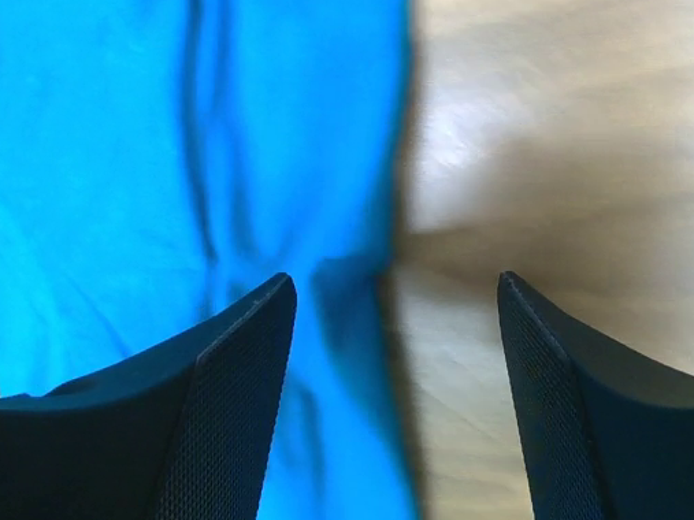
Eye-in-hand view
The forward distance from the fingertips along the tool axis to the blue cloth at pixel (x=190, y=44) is 6.7cm.
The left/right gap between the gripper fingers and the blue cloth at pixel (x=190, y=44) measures 6.3cm to the left.
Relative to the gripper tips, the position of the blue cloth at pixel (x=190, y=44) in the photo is higher.
